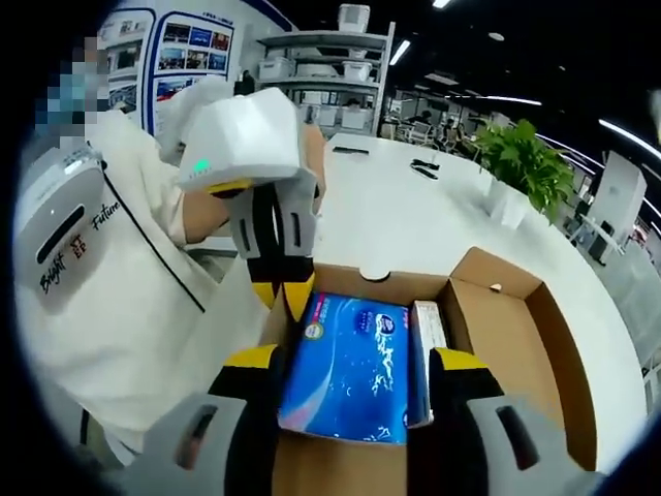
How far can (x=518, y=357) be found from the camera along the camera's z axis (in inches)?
5.66

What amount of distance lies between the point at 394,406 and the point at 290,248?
0.148 m

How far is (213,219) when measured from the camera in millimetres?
300

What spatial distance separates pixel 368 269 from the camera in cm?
33.8

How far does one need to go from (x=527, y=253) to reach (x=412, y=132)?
4.336 metres

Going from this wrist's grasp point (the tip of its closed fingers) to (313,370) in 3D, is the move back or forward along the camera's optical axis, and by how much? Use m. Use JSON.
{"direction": "forward", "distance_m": 0.021}

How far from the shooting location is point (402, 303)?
0.716 ft

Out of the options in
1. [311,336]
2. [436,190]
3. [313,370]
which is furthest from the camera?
[436,190]

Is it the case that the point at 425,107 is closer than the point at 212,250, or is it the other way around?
the point at 212,250

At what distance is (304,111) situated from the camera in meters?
2.095

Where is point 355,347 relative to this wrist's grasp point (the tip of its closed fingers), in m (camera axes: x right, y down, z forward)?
(-0.005, 0.025, 0.042)

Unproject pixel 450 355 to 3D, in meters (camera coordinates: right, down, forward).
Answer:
(0.051, 0.052, 0.091)

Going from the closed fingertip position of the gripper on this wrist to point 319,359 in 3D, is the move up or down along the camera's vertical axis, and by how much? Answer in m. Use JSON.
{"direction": "down", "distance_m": 0.030}

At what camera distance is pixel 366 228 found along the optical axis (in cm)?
42.8

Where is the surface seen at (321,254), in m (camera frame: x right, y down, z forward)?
(-0.042, 0.005, 0.350)

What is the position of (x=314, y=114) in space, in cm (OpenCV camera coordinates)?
(-38.3, -156.7, 210.6)

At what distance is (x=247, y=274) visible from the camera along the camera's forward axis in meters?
0.296

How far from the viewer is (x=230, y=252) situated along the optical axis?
442 millimetres

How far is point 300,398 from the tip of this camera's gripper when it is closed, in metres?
0.069

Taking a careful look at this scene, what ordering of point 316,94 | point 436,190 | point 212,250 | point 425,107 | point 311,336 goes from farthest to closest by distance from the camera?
point 425,107
point 316,94
point 436,190
point 212,250
point 311,336

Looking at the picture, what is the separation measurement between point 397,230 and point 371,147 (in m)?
0.875

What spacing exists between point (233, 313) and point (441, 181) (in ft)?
2.767

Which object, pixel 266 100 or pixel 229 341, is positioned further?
pixel 229 341

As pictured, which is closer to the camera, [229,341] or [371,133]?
[229,341]

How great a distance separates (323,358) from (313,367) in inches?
0.46

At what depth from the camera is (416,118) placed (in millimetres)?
4135

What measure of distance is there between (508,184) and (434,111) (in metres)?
4.915
